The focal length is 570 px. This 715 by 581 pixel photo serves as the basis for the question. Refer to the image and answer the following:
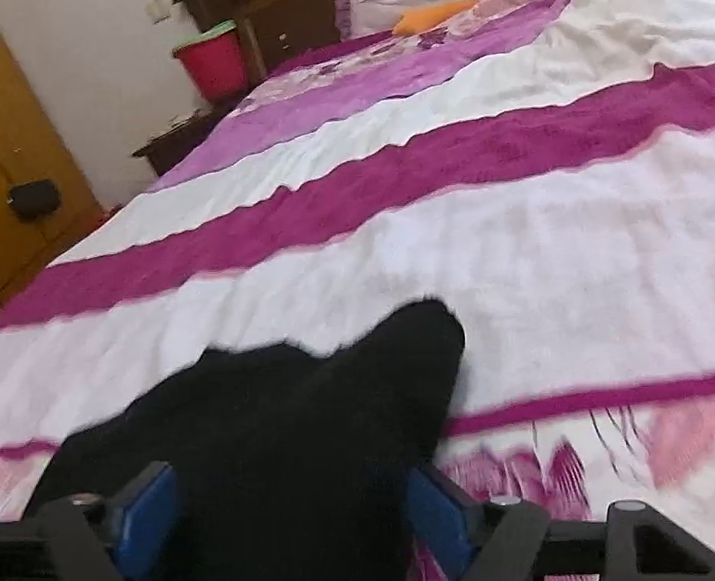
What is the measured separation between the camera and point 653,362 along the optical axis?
21.2 cm

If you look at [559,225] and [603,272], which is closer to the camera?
[603,272]

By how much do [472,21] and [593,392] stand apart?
3.629 ft

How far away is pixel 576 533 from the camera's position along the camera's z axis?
0.274 ft

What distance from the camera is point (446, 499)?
0.105 metres

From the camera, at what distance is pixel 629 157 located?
1.137ft

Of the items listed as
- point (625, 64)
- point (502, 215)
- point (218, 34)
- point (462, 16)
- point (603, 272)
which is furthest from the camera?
point (218, 34)

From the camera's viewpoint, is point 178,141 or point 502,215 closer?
point 502,215

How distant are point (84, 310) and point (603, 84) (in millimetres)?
604

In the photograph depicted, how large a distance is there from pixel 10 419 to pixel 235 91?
5.611ft

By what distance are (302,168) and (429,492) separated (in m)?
0.608

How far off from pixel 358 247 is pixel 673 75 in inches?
13.45

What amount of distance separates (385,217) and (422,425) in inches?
9.54

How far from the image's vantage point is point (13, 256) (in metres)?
2.031

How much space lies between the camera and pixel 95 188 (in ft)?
8.332

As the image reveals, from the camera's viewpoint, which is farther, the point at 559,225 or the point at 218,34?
the point at 218,34

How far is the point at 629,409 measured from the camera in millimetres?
199

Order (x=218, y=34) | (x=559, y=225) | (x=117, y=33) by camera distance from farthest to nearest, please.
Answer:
(x=117, y=33)
(x=218, y=34)
(x=559, y=225)

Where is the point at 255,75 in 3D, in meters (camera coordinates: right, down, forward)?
(-0.345, -0.766, 1.911)

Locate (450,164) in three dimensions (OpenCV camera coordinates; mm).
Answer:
(79, -106, 471)

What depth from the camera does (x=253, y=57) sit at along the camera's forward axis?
190.1 centimetres

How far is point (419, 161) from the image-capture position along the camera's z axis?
1.669 feet

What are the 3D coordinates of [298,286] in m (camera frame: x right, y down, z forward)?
(-0.040, -0.003, 0.391)
